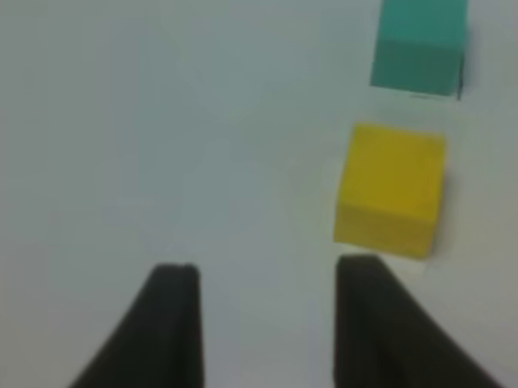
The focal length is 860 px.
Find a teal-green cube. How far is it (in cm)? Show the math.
Pixel: (421, 41)
Edge pixels: (378, 28), (466, 41)
Size in pixels = sqrt((466 - 378)^2 + (41 - 28)^2) = 89 px
Physical size: about 4.0 cm
Distance from the camera = focal length * physical size / size in pixels = 860 * 4.0 / 89 = 38.7 cm
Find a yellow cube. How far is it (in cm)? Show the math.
Pixel: (390, 191)
Edge pixels: (341, 182), (440, 199)
Size in pixels = sqrt((440 - 341)^2 + (199 - 182)^2) = 100 px
Physical size: about 4.1 cm
Distance from the camera = focal length * physical size / size in pixels = 860 * 4.1 / 100 = 35.3 cm
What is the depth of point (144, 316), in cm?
9.9
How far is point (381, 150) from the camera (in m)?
0.368
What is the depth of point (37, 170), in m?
0.410
